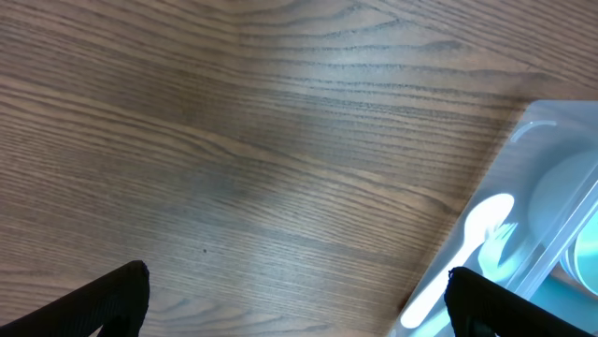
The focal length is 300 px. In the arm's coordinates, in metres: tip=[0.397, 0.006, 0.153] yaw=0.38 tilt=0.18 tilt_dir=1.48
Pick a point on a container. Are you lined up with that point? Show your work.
Container: at (543, 171)
Where the gripper would land: (283, 154)
Error right in the image ≈ 0.232 m
Error up in the image ≈ -0.018 m
Image right, in the arm's axes = (cos(yaw), sin(yaw)) = (cos(0.38), sin(0.38)) = (0.929, 0.371)
Image up, in the arm's axes = (-sin(yaw), cos(yaw)) = (-0.371, 0.929)
Move = error right · image right + error up · image up = 0.232 · (0.929, 0.371) + (-0.018) · (-0.371, 0.929) = (0.222, 0.069) m
Target = tip + move = (0.397, 0.006) + (0.222, 0.069) = (0.619, 0.075) m
Length of the move = √(0.222² + 0.069²) = 0.232 m
Lined up (within 0.02 m)? 0.232 ≥ 0.02, so no
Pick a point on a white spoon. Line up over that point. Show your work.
White spoon: at (487, 216)
Where the gripper would land: (283, 154)
Error right in the image ≈ 0.181 m
Error up in the image ≈ -0.057 m
Image right, in the arm's axes = (cos(yaw), sin(yaw)) = (cos(0.38), sin(0.38)) = (0.929, 0.371)
Image up, in the arm's axes = (-sin(yaw), cos(yaw)) = (-0.371, 0.929)
Move = error right · image right + error up · image up = 0.181 · (0.929, 0.371) + (-0.057) · (-0.371, 0.929) = (0.189, 0.014) m
Target = tip + move = (0.397, 0.006) + (0.189, 0.014) = (0.586, 0.020) m
Length of the move = √(0.189² + 0.014²) = 0.190 m
Lined up already (within 0.02 m)? 0.190 ≥ 0.02, so no
